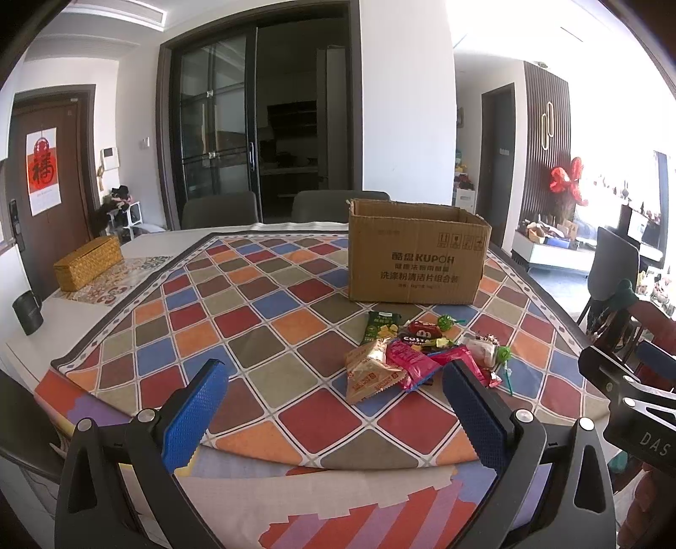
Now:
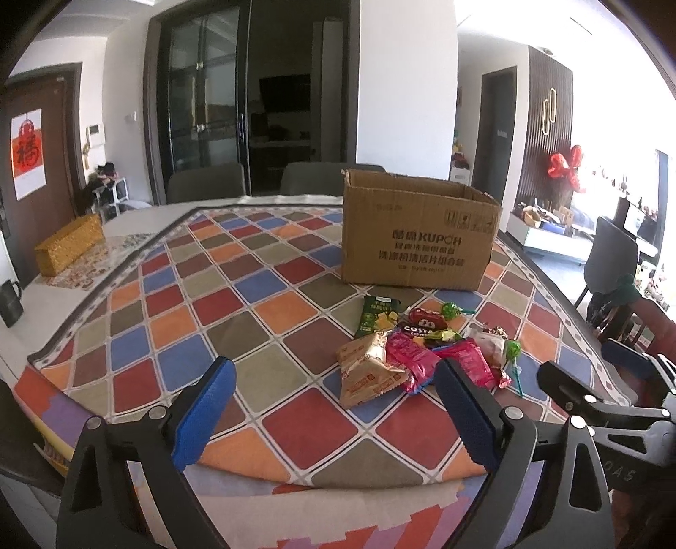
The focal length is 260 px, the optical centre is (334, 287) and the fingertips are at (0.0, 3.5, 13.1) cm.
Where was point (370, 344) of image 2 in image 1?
[371, 348]
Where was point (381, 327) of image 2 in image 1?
[382, 336]
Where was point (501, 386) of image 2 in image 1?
[491, 385]
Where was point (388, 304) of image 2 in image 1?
[389, 318]
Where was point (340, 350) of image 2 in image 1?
[346, 356]
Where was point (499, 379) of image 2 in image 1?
[489, 379]
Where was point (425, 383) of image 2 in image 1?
[420, 382]
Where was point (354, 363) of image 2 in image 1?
[358, 365]
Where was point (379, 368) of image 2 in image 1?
[379, 368]
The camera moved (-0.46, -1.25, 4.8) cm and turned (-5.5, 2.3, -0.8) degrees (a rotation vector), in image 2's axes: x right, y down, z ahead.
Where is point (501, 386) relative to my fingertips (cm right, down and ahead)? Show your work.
Same point in image 1: (491, 385)
Lens distortion: too large to triangulate
Depth by eye ~ 22.6 cm
Right of the camera ~ 18.2 cm
Down from the camera ~ 10.8 cm
Offset = (right, down, depth) - fingertips = (18.2, 10.8, 22.6) - (0.0, 3.5, 13.1) = (18.2, 7.3, 9.5) cm
Would the fingertips close on that exact spot? no
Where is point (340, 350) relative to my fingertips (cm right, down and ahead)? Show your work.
Same point in image 1: (346, 356)
Lens distortion: small
Corrected for the turn = (346, 356) rotated by (5.5, -2.3, 0.8) degrees = (335, 330)
Disparity in y = 330 - 350 = -20 px
Pixels from centre = 330 - 287 = 43 px
Depth = (focal length * move down - pixels from centre * move ahead) / disparity = (260 * (-1.25) - 43 * 4.8) / (-20) = (-325 - 206.4) / (-20) = -531.4 / (-20) = 26.6 cm
Right of the camera ~ 0.6 cm
Down from the camera ~ 6.6 cm
Offset = (right, down, depth) - fingertips = (0.6, 6.6, 26.6) - (0.0, 3.5, 13.1) = (0.6, 3.1, 13.5) cm
Would the fingertips close on that exact spot? no
